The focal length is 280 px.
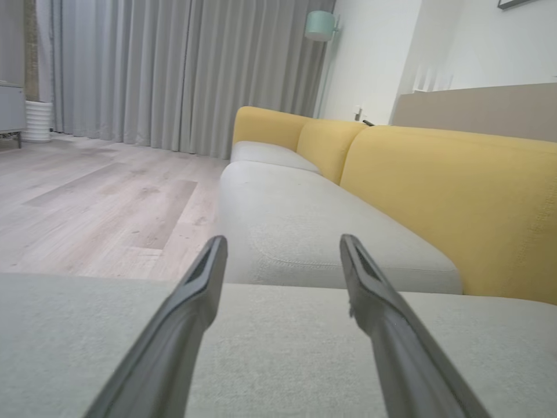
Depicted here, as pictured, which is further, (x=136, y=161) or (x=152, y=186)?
(x=136, y=161)

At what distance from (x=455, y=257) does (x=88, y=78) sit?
3835 millimetres

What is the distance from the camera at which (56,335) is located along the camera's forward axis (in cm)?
24.5

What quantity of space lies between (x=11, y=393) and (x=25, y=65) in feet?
10.938

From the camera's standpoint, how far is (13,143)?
2.388m

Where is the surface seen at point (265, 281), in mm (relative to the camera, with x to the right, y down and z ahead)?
(-26, 142, 550)

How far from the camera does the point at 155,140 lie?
3.426m

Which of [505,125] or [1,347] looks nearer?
[1,347]

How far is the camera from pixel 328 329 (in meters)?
0.311

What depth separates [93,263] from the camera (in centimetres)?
97.9

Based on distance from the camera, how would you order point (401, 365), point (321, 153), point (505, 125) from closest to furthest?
point (401, 365) → point (505, 125) → point (321, 153)

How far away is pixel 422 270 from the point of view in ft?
2.107

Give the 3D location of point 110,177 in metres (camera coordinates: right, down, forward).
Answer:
(-1.169, -0.220, 1.973)

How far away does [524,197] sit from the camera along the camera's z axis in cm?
62.3

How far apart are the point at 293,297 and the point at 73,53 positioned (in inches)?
153.47

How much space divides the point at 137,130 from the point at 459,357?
3745 mm

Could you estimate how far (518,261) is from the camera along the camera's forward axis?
2.047 ft
